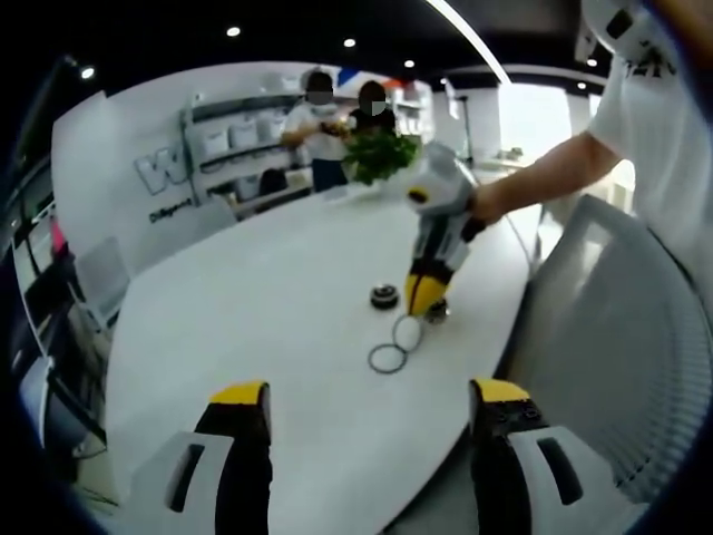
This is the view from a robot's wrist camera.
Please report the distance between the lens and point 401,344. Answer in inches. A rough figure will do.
about 11 in
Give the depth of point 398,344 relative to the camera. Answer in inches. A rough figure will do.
about 11 in
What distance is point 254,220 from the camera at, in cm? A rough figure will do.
about 103 cm
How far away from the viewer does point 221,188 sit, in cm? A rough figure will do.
about 217 cm
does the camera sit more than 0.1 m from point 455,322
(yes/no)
yes
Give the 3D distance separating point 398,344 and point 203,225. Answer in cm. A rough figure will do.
about 125 cm
